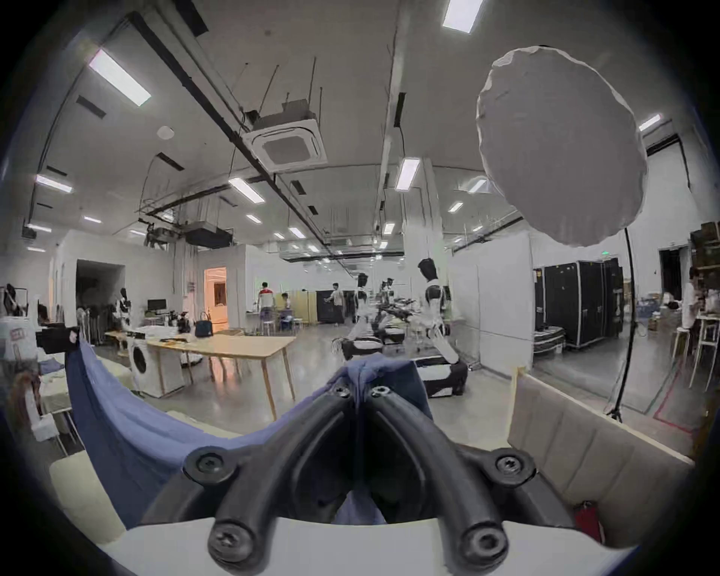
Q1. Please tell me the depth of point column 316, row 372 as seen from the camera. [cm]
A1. About 318.7 cm

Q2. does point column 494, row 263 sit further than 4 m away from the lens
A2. No

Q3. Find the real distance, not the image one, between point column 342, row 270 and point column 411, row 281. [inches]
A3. About 135.6 in

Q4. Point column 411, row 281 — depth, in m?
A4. About 5.663 m

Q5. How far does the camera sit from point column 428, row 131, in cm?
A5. About 413.9 cm

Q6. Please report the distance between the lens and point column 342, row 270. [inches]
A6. About 329.2 in

